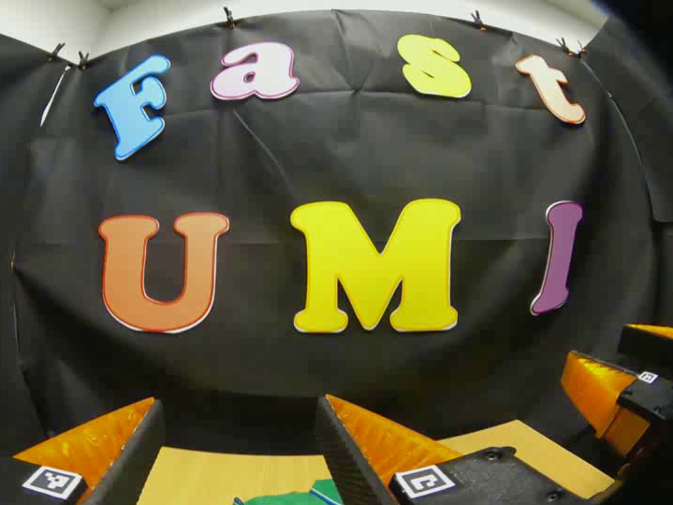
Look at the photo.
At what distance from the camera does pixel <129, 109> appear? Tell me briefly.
The depth is 55.8 cm.
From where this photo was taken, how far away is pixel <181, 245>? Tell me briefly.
It's 55.9 cm away.
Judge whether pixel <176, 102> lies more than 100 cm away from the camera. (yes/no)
no
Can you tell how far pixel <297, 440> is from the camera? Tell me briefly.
53.8 cm or so.
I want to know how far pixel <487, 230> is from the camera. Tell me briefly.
It's roughly 59.0 cm from the lens.
